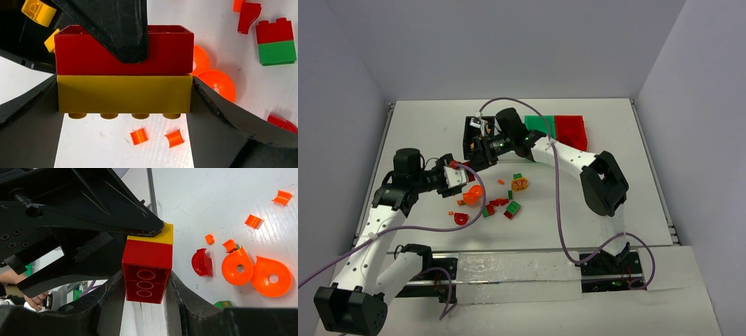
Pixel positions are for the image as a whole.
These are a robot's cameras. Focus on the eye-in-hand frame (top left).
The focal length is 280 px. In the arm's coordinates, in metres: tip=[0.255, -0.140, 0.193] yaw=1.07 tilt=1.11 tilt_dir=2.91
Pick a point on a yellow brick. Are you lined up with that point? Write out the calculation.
Yellow brick: at (123, 93)
Where the gripper would land if lowered vertically: (126, 80)
Error right in the image ≈ 0.009 m
Error up in the image ≈ -0.006 m
Image right, in the arm's axes = (cos(yaw), sin(yaw)) = (cos(1.07), sin(1.07)) = (0.480, 0.877)
Image up, in the arm's axes = (-sin(yaw), cos(yaw)) = (-0.877, 0.480)
Move = error right * image right + error up * image up = 0.009 * (0.480, 0.877) + (-0.006) * (-0.877, 0.480) = (0.010, 0.005) m
New position = tip + move = (0.255, -0.140) + (0.010, 0.005) = (0.265, -0.135) m
Distance to move = sqrt(0.010^2 + 0.005^2) = 0.011 m
Lined up (within 0.02 m)? 0.011 < 0.02, so yes
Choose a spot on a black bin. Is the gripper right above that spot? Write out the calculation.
Black bin: at (1, 22)
Where the gripper would land if lowered vertically: (126, 80)
Error right in the image ≈ -0.312 m
Error up in the image ≈ 0.101 m
Image right, in the arm's axes = (cos(yaw), sin(yaw)) = (cos(1.07), sin(1.07)) = (0.480, 0.877)
Image up, in the arm's axes = (-sin(yaw), cos(yaw)) = (-0.877, 0.480)
Move = error right * image right + error up * image up = -0.312 * (0.480, 0.877) + 0.101 * (-0.877, 0.480) = (-0.238, -0.225) m
New position = tip + move = (0.255, -0.140) + (-0.238, -0.225) = (0.017, -0.365) m
Distance to move = sqrt((-0.238)^2 + (-0.225)^2) = 0.328 m
Lined up (within 0.02 m)? 0.328 >= 0.02, so no
